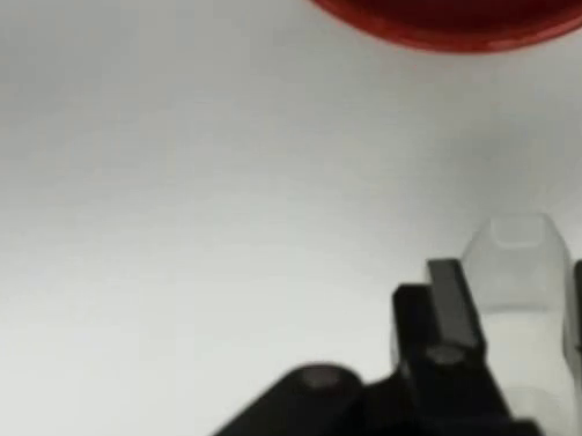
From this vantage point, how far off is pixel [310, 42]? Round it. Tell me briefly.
34cm or so.
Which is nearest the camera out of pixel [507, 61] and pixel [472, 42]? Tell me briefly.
Pixel [472, 42], by the look of it.
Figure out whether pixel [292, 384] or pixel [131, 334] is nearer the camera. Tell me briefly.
Pixel [292, 384] is closer to the camera.
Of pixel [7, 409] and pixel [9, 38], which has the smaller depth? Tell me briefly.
Pixel [9, 38] is closest.
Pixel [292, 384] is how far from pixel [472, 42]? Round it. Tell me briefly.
Roughly 17cm in a straight line.
